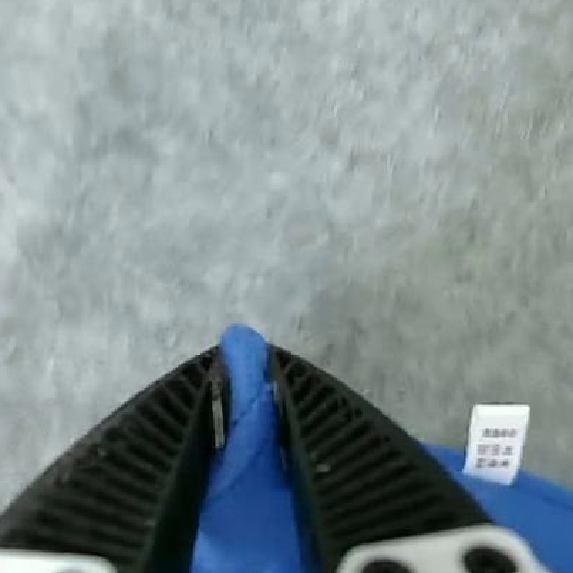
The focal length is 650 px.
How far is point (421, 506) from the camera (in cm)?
8.6
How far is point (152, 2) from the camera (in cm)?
16.7
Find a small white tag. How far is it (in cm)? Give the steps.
Position in the image: (496, 437)
Edges: (488, 479), (502, 405)
Size in pixels = sqrt((502 - 488)**2 + (479 - 405)**2) = 75 px
Actual size ~ 2.0 cm
Distance from the camera = focal length * actual size / size in pixels = 650 * 2.0 / 75 = 17.3 cm
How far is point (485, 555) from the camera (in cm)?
7.6
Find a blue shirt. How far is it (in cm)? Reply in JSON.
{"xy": [250, 491], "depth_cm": 12.4}
